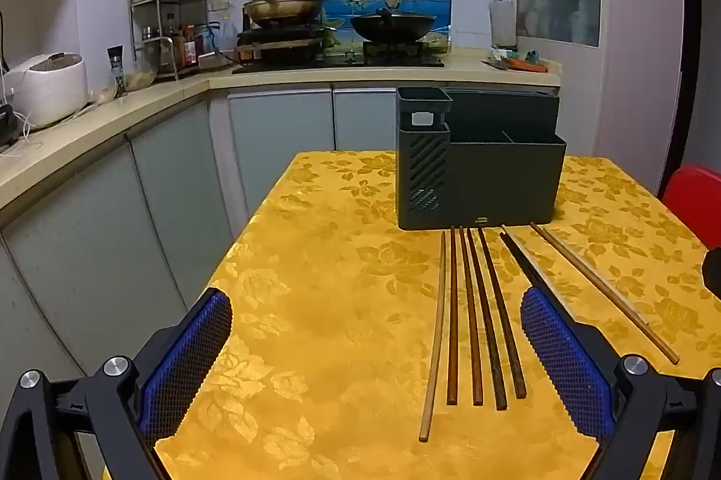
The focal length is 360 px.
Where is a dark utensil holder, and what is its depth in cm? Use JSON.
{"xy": [478, 157], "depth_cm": 39.9}
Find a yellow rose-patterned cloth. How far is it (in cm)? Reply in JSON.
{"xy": [296, 452], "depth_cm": 18.8}
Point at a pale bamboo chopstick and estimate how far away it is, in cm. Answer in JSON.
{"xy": [439, 318], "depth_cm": 30.4}
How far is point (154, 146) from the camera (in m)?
0.823
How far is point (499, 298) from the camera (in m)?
0.323
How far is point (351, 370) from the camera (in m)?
0.255
